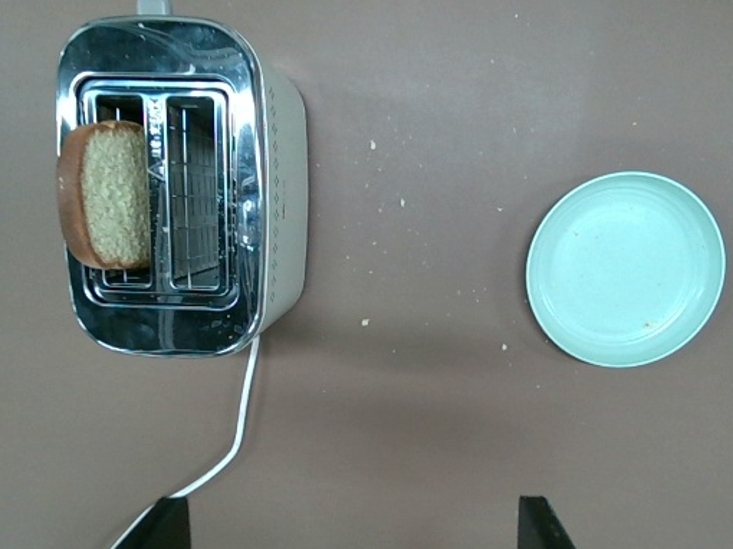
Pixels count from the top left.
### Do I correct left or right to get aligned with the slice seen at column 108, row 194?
Left.

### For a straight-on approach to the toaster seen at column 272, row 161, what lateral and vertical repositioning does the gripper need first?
79mm to the left; 141mm up.

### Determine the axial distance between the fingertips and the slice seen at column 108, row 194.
Approx. 230mm.

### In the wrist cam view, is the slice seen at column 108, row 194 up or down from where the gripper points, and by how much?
114mm up.

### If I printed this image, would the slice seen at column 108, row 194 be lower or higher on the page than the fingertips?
Higher.

